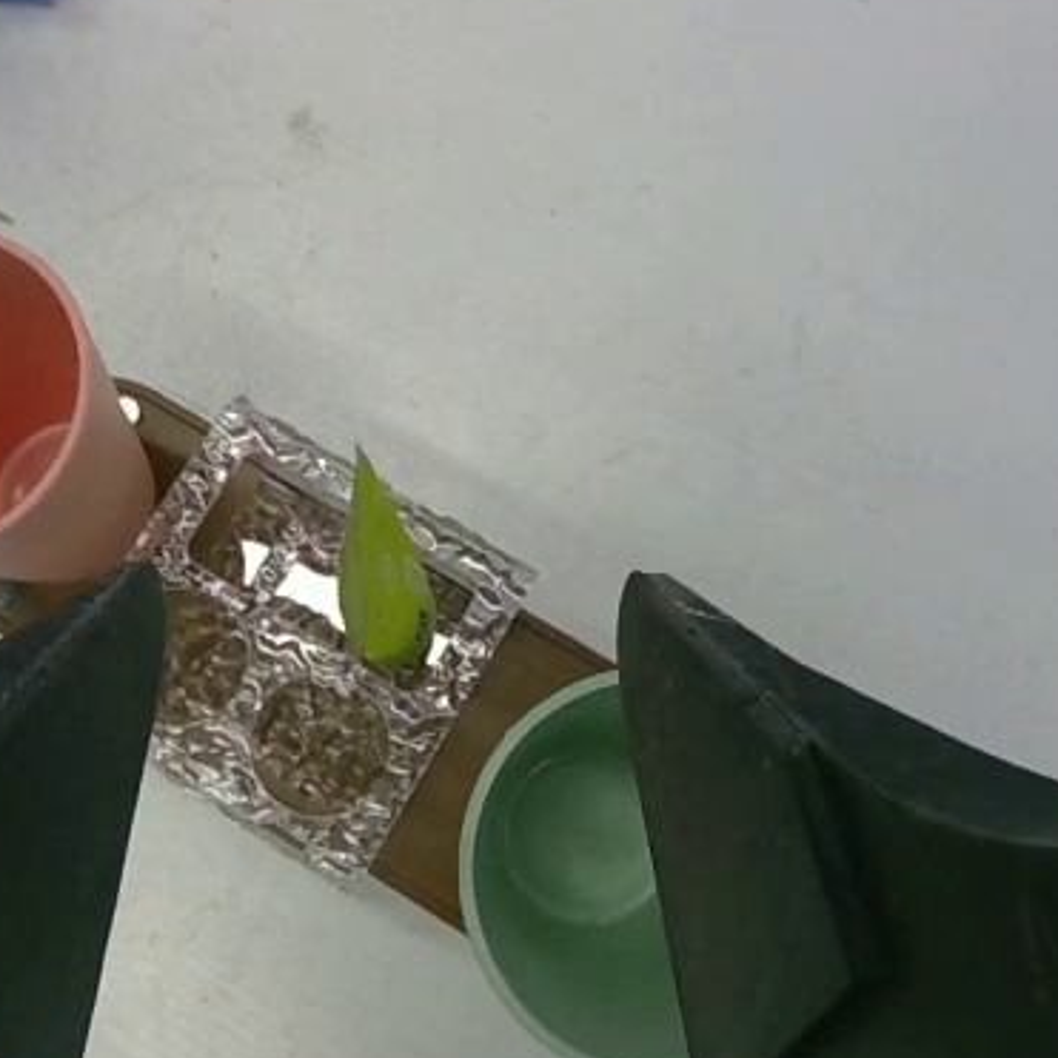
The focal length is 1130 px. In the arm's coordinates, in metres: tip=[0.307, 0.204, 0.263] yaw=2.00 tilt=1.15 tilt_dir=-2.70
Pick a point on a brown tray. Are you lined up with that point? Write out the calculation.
Brown tray: at (537, 660)
Where the gripper would land if lowered vertically: (411, 687)
Offset right in the picture ≈ 0.041 m
Offset up in the picture ≈ 0.015 m
Picture right, in the arm's axes = (cos(yaw), sin(yaw)) = (cos(2.00), sin(2.00)) = (-0.416, 0.909)
Picture up, in the arm's axes = (-sin(yaw), cos(yaw)) = (-0.909, -0.416)
Move = offset right * picture right + offset up * picture up = 0.041 * (-0.416, 0.909) + 0.015 * (-0.909, -0.416) = (-0.031, 0.031) m
Goal = tip + move = (0.307, 0.204) + (-0.031, 0.031) = (0.276, 0.235) m
Length of the move = sqrt((-0.031)^2 + 0.031^2) = 0.044 m
Lined up (within 0.02 m)? 0.044 >= 0.02, so no
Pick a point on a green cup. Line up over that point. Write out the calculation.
Green cup: at (557, 871)
Where the gripper would land if lowered vertically: (411, 687)
Offset right in the picture ≈ 0.046 m
Offset up in the picture ≈ -0.053 m
Picture right, in the arm's axes = (cos(yaw), sin(yaw)) = (cos(2.00), sin(2.00)) = (-0.416, 0.909)
Picture up, in the arm's axes = (-sin(yaw), cos(yaw)) = (-0.909, -0.416)
Move = offset right * picture right + offset up * picture up = 0.046 * (-0.416, 0.909) + (-0.053) * (-0.909, -0.416) = (0.029, 0.064) m
Goal = tip + move = (0.307, 0.204) + (0.029, 0.064) = (0.336, 0.268) m
Length of the move = sqrt(0.029^2 + 0.064^2) = 0.070 m
Lined up before moving (within 0.02 m)? 0.070 >= 0.02, so no
